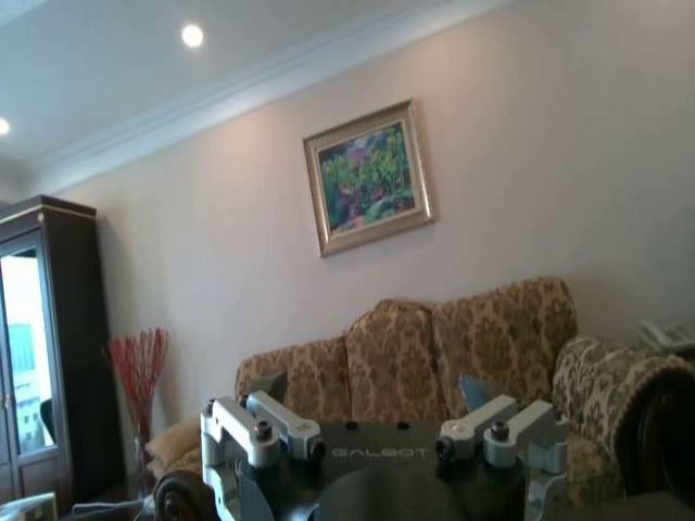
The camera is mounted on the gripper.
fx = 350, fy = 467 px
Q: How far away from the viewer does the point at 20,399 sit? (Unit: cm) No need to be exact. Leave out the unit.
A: 242
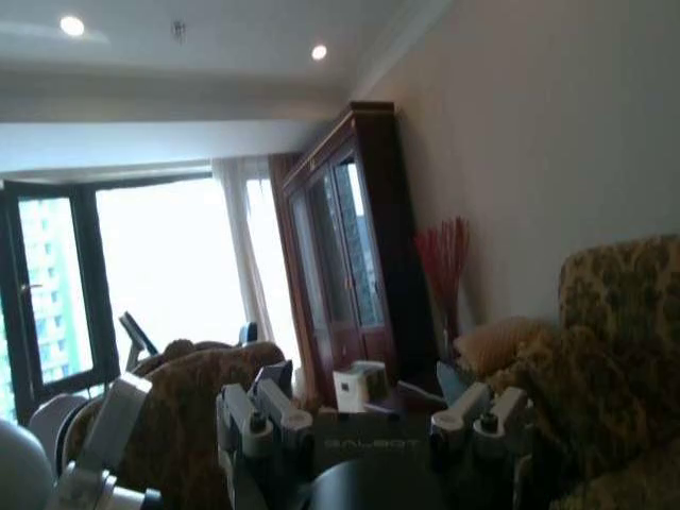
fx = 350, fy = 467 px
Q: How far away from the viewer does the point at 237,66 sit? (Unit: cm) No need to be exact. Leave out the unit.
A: 269
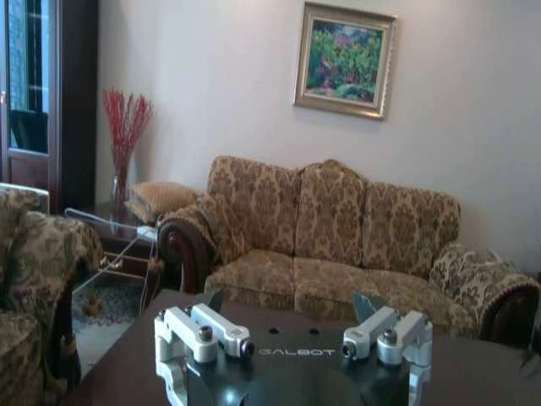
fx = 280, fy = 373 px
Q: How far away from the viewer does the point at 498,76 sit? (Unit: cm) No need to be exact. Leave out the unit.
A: 235
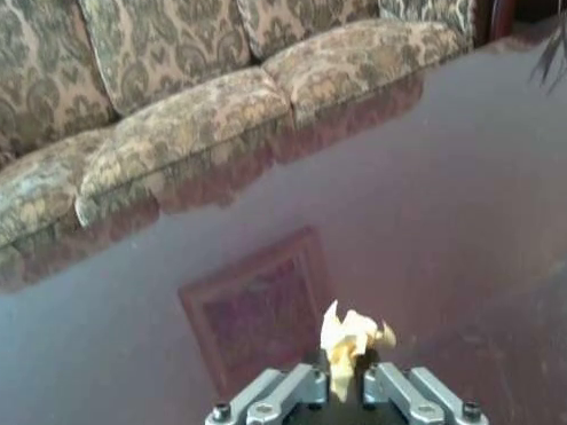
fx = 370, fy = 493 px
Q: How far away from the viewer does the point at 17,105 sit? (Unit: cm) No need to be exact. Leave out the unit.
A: 137
